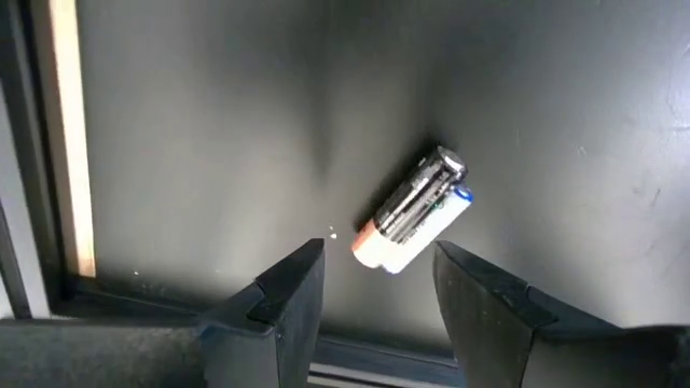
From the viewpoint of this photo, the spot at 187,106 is 0.109m away.
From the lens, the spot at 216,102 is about 0.108m away.
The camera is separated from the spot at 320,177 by 0.127m.
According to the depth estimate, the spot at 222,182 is 0.128m from the camera.
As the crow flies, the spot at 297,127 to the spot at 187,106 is 0.035m.
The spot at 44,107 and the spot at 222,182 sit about 0.057m from each other.
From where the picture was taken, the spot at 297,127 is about 0.114m away.
